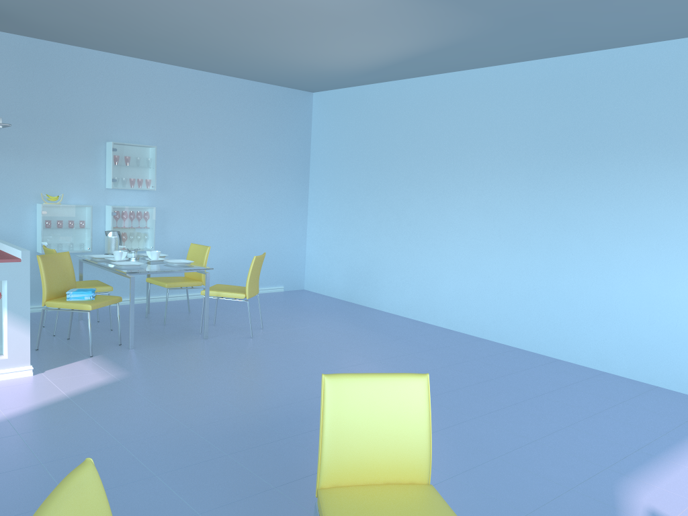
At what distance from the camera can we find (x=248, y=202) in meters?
7.03

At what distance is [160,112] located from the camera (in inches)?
244

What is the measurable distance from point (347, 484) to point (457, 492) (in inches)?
37.4

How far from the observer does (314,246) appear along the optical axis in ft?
24.8

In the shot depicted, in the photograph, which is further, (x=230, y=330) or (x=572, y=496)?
(x=230, y=330)

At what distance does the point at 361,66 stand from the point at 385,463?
471 centimetres

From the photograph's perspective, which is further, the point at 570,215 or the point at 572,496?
the point at 570,215

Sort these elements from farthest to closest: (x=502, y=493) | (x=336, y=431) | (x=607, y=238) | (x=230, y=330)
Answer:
(x=230, y=330) > (x=607, y=238) > (x=502, y=493) > (x=336, y=431)

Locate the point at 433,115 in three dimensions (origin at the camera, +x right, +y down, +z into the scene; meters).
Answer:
(0.89, -1.43, 5.98)

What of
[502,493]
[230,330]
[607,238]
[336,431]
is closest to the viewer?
[336,431]

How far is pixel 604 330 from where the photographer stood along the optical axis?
4582 mm

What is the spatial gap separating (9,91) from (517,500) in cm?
524

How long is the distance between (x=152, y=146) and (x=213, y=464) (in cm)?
412

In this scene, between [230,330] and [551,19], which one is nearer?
[551,19]

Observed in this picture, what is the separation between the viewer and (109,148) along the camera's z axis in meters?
5.82

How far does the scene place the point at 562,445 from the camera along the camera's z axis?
313cm

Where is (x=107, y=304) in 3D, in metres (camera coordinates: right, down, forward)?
(-1.75, 0.35, 4.41)

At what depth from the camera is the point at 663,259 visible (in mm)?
4251

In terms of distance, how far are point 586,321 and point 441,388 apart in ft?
4.93

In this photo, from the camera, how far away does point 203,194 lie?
6635mm

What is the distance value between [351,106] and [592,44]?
2968 mm

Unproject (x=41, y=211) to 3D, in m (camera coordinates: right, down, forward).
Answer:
(-2.74, -0.42, 5.40)

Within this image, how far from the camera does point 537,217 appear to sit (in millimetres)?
5011
